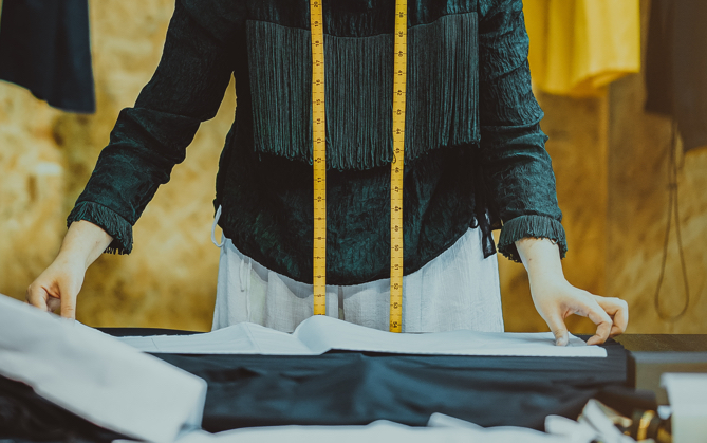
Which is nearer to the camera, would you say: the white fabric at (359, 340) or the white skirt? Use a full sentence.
Out of the white fabric at (359, 340) and the white skirt, closest to the camera is the white fabric.
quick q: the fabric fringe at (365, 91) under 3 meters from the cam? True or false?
true
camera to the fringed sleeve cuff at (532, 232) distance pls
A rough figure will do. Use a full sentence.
The fringed sleeve cuff at (532, 232) appears at a camera distance of 1.1 meters.
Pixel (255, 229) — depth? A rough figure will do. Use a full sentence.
Looking through the camera, pixel (255, 229) is about 1.3 meters away.
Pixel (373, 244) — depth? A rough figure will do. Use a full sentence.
Pixel (373, 244) is at a depth of 1.3 meters.
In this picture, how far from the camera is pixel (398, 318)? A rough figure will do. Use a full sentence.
In this image, the depth of pixel (398, 318) is roughly 1.3 meters.
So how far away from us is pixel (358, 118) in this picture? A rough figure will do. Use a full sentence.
Measured from the camera, pixel (358, 118) is 1.2 meters away.
